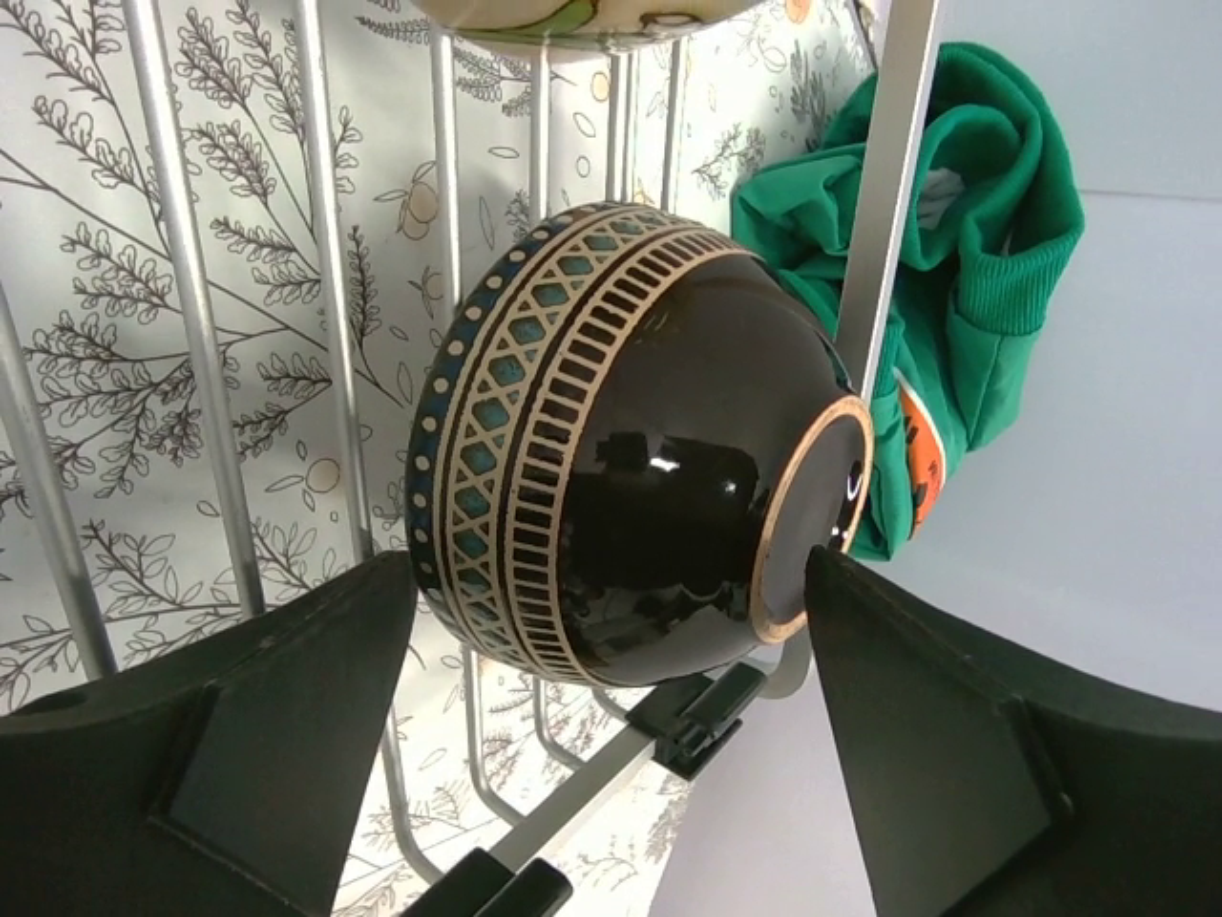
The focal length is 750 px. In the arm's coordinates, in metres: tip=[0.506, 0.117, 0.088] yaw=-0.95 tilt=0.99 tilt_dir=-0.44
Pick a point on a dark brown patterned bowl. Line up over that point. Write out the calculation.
Dark brown patterned bowl: at (632, 449)
Spot straight below the gripper: (604, 563)
Gap right in the image ≈ -0.014 m (as if seen from straight overhead; perspective puts the point's pixel right of the landing spot)
Gap up in the image ≈ 0.034 m
Image right, in the arm's axes = (cos(yaw), sin(yaw)) = (cos(-0.95), sin(-0.95)) = (0.582, -0.813)
Image up, in the arm's axes = (-sin(yaw), cos(yaw)) = (0.813, 0.582)
Move = gap right × image right + gap up × image up = -0.014 × (0.582, -0.813) + 0.034 × (0.813, 0.582) = (0.019, 0.031) m
Goal = tip + move = (0.506, 0.117) + (0.019, 0.031) = (0.525, 0.148) m
Distance to move = √(0.019² + 0.031²) = 0.036 m
Lined up before moving (within 0.02 m)? 0.036 ≥ 0.02, so no
